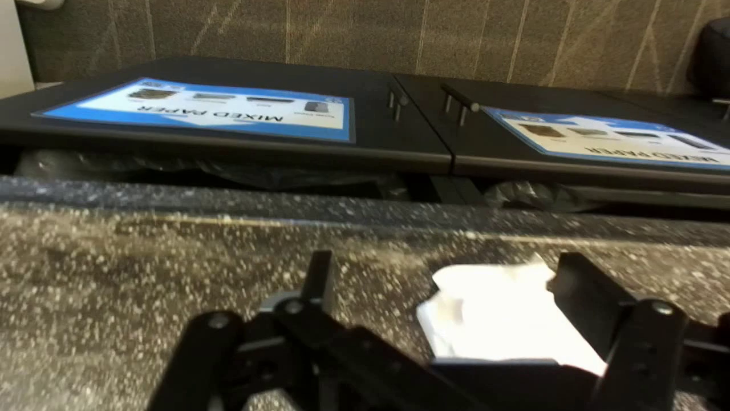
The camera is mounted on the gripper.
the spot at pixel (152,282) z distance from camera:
223 millimeters
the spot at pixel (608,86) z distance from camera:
1041 millimeters
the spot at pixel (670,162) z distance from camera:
435 millimeters
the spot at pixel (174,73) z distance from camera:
643 millimeters
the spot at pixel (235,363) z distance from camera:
98 millimeters
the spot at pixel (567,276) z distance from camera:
151 millimeters
